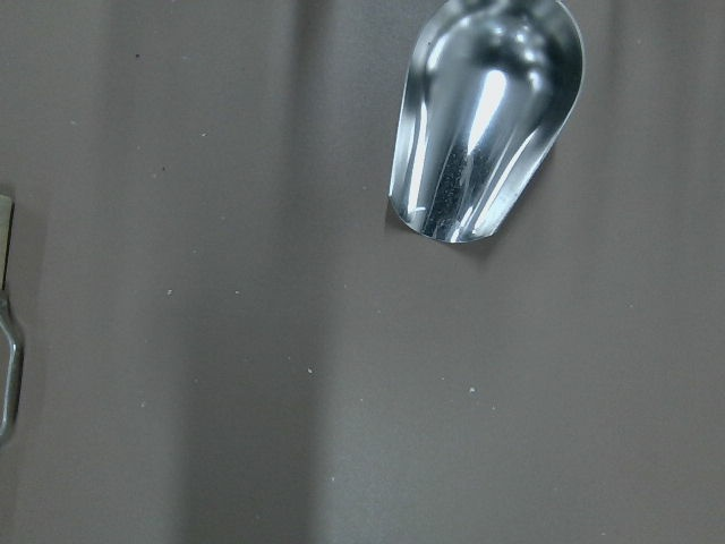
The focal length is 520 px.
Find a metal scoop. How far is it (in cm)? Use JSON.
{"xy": [496, 70], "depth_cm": 30.9}
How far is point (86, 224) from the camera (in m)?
0.339
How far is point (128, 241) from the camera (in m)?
0.339
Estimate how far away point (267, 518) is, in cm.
33.3
